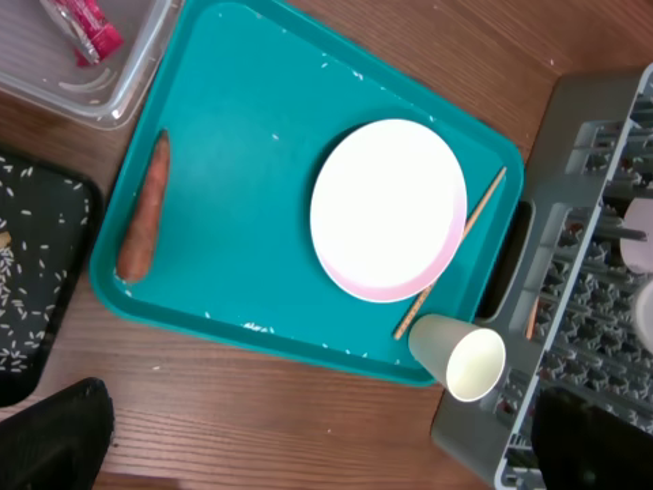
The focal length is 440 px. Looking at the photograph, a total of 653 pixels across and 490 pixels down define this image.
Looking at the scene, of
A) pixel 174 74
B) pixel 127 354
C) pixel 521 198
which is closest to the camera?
pixel 174 74

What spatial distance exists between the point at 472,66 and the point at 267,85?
9.43 inches

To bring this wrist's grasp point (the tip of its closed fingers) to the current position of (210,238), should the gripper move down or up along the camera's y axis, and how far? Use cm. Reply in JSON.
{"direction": "up", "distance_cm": 4.0}

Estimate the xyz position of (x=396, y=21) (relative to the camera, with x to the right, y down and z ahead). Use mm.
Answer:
(70, -224, 443)

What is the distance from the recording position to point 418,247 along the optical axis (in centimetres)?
48.9

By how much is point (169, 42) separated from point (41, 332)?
25.6cm

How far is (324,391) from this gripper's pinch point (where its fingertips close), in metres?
0.408

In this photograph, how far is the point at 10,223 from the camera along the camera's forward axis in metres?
0.337

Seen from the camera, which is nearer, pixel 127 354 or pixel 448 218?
pixel 127 354

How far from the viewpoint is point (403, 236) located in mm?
480

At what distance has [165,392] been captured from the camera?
0.412 m

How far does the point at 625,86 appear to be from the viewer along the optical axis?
461mm

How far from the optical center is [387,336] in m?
0.500

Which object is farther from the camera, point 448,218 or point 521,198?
point 521,198

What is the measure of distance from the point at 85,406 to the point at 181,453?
0.396 metres

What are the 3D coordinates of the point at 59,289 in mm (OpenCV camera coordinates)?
(-218, 36, 356)

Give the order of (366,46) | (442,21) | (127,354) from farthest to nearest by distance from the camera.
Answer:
(442,21)
(366,46)
(127,354)

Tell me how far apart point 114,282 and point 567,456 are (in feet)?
1.205

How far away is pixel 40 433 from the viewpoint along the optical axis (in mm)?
72

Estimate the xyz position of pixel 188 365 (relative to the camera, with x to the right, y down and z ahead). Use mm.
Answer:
(-131, 114, 416)

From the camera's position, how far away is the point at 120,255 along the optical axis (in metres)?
0.355

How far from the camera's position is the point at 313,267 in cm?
44.9

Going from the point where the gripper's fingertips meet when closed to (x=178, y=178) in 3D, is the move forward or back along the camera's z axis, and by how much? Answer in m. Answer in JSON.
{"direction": "forward", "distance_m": 0.285}

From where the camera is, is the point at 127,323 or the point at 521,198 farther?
the point at 521,198

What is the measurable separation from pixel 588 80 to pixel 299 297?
0.407 m

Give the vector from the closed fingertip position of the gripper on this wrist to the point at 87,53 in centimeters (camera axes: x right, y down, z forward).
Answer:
(-16.4, -16.6, 20.8)

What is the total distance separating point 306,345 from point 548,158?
1.159ft
